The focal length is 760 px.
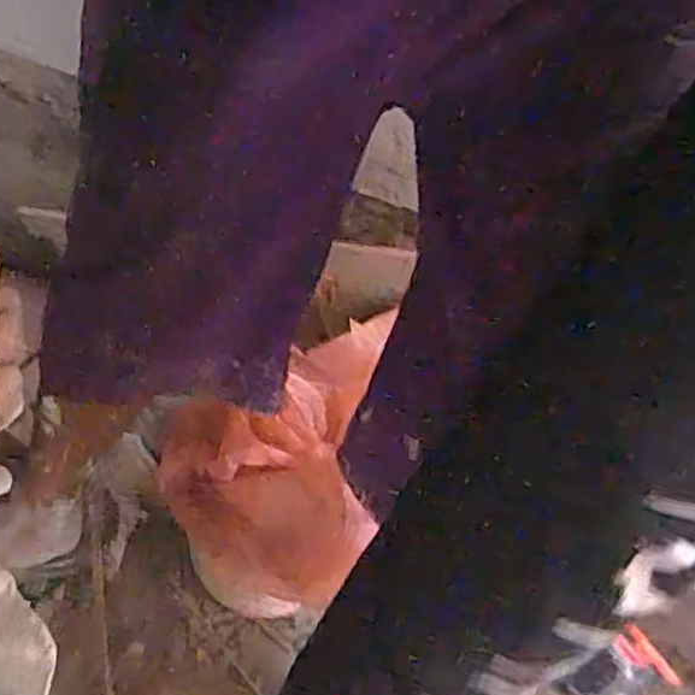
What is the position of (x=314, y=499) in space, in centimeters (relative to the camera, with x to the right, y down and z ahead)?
(-3.8, 15.8, 75.9)

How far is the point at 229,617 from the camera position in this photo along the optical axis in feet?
2.783

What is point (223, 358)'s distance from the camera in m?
0.661

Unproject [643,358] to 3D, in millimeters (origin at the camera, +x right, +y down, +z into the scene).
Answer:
(84, 7, 257)

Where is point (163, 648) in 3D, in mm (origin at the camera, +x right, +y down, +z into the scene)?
(-211, 348, 800)

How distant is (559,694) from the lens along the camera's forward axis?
87.2 cm

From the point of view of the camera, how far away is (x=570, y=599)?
0.273 metres

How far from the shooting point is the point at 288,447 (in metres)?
0.781

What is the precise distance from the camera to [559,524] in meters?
0.285

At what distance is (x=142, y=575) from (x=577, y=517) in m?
0.695

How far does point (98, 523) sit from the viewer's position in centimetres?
87.0

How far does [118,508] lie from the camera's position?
0.895m

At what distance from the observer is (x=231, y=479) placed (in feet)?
2.505

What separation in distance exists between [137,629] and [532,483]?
0.656 meters
